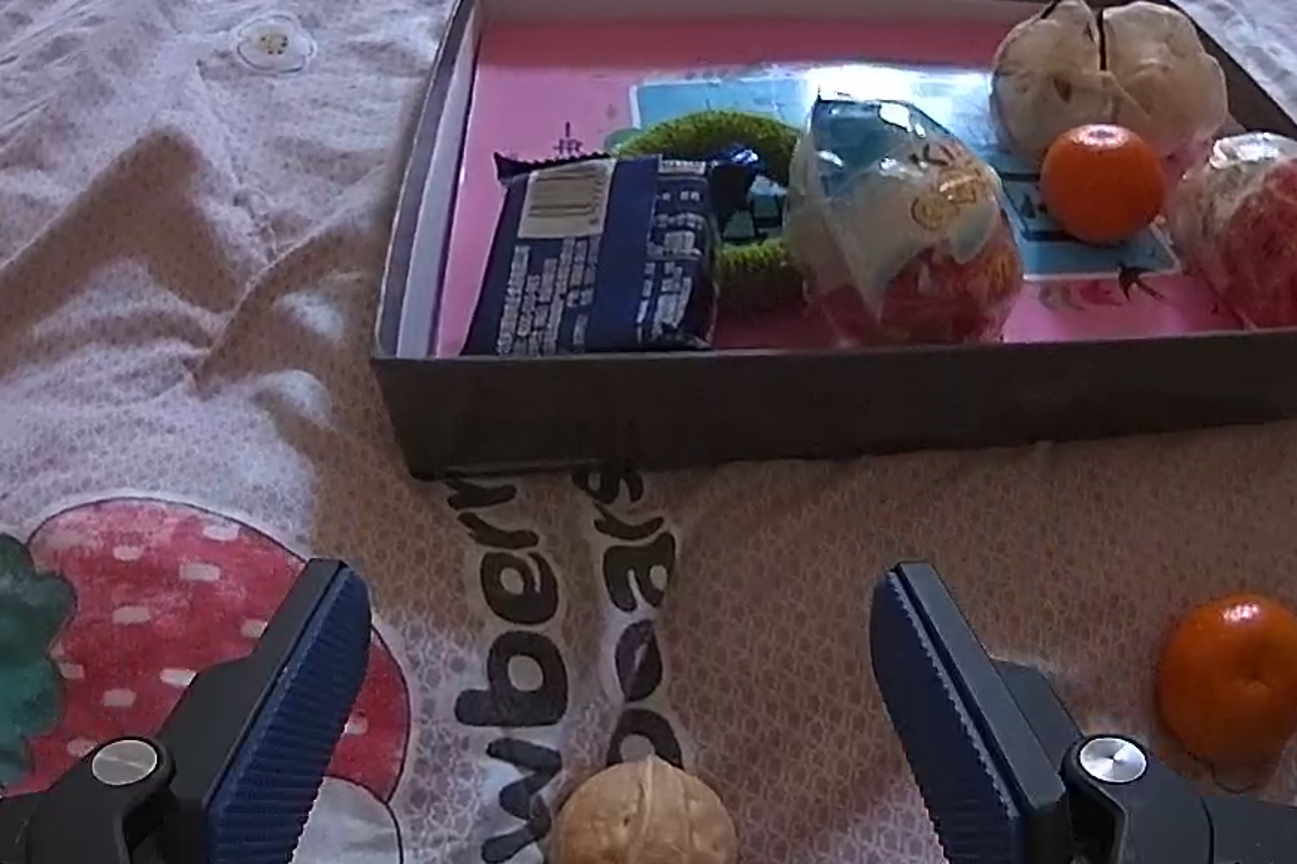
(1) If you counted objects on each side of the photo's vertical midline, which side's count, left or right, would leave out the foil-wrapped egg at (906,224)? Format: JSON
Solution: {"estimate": "left"}
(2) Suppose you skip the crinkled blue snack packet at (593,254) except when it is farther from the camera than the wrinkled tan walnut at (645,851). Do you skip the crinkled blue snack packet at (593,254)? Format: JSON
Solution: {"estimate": "no"}
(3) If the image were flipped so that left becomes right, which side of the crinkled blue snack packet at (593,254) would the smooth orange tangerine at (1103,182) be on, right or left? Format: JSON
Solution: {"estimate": "left"}
